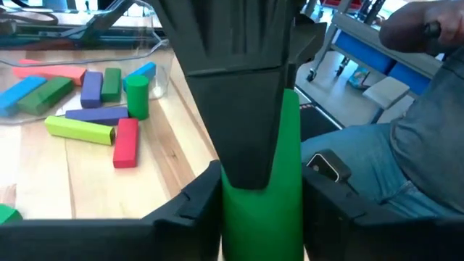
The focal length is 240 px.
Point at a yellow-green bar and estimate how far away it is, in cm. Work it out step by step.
Location: (67, 127)
Edges: (77, 139), (81, 121)
Size in the image = sqrt((81 - 77)^2 + (139 - 121)^2) = 18 px
Actual size ≈ 2.2 cm
Distance = focal length * actual size / size in the image = 240 * 2.2 / 18 = 29.3 cm
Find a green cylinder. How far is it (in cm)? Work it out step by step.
Location: (138, 82)
Edges: (137, 75), (137, 118)
Size in the image = 118 - 75 = 43 px
Actual size ≈ 6.0 cm
Distance = focal length * actual size / size in the image = 240 * 6.0 / 43 = 33.5 cm
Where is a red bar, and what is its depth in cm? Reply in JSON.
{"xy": [125, 156], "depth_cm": 27.7}
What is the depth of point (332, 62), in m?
2.835
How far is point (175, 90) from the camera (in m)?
0.422
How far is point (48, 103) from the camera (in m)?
0.313
